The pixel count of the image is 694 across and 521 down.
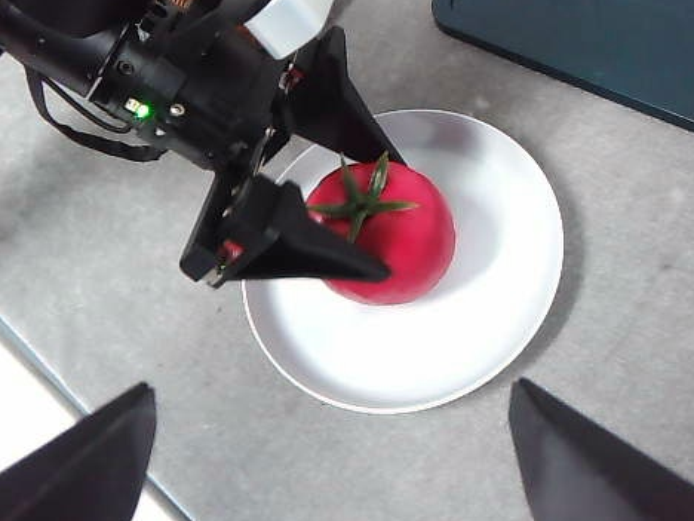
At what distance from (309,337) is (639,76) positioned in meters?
0.241

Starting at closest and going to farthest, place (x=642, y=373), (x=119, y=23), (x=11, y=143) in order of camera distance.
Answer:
(x=119, y=23)
(x=642, y=373)
(x=11, y=143)

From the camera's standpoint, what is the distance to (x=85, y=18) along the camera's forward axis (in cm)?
23.6

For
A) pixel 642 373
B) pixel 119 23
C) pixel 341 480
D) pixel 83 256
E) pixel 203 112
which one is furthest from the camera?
pixel 83 256

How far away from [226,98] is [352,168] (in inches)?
3.97

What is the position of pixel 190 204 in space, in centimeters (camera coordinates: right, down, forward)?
(-10.9, -3.9, 46.3)

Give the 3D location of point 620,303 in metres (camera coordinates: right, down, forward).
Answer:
(0.139, 0.022, 0.345)

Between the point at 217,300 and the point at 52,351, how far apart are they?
0.124 m

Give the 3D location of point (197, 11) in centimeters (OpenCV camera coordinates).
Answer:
(-6.0, -10.0, 26.6)

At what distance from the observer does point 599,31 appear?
0.404 metres

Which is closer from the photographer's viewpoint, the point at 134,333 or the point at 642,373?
the point at 642,373

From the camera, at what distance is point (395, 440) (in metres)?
0.355

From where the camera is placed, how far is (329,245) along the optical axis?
297 mm

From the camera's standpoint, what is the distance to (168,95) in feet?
0.848

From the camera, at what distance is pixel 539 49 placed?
0.413 metres

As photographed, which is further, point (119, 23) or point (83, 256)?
point (83, 256)

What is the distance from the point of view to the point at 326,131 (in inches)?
13.53

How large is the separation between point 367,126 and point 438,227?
6.3cm

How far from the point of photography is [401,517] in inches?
13.39

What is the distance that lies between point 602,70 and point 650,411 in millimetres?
196

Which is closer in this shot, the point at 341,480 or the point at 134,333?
the point at 341,480

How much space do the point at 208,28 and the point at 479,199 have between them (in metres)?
0.199

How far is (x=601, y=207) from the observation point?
367 millimetres
